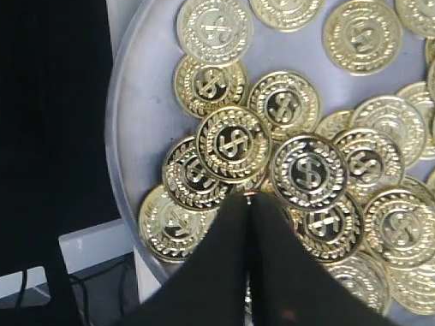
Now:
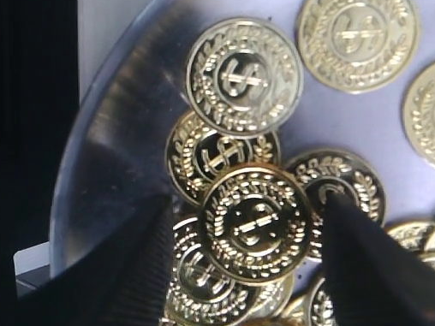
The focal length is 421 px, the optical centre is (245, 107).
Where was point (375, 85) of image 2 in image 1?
[303, 24]
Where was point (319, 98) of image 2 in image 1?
[268, 37]
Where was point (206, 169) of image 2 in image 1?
[201, 93]
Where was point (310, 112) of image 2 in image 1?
[263, 47]
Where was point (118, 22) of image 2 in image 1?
[132, 4]
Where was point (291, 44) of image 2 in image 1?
[245, 4]
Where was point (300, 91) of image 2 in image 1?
[255, 33]
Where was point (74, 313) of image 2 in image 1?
on the gripper
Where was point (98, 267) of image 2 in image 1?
on the gripper
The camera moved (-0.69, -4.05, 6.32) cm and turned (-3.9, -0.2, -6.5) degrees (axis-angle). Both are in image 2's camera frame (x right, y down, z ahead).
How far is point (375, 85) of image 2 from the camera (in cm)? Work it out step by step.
Match in image 1: (303, 24)
Lens distortion: small
Corrected for the turn = (303, 24) rotated by (3.9, 0.2, 6.5) degrees = (316, 1)
Disparity in y = 1 - 85 = -84 px
Pixels from centre = 1 - 107 = -106 px
Depth = (focal length * move down - pixels from centre * move ahead) / disparity = (421 * (-4.05) - (-106) * 6.32) / (-84) = (-1705.05 - (-669.92)) / (-84) = -1035.13 / (-84) = 12.3 cm
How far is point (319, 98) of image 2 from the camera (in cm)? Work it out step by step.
Match in image 1: (268, 37)
Lens distortion: small
Corrected for the turn = (268, 37) rotated by (3.9, 0.2, 6.5) degrees = (279, 10)
Disparity in y = 10 - 98 = -88 px
Pixels from centre = 10 - 107 = -97 px
Depth = (focal length * move down - pixels from centre * move ahead) / disparity = (421 * (-4.05) - (-97) * 6.32) / (-88) = (-1705.05 - (-613.04)) / (-88) = -1092.01 / (-88) = 12.4 cm
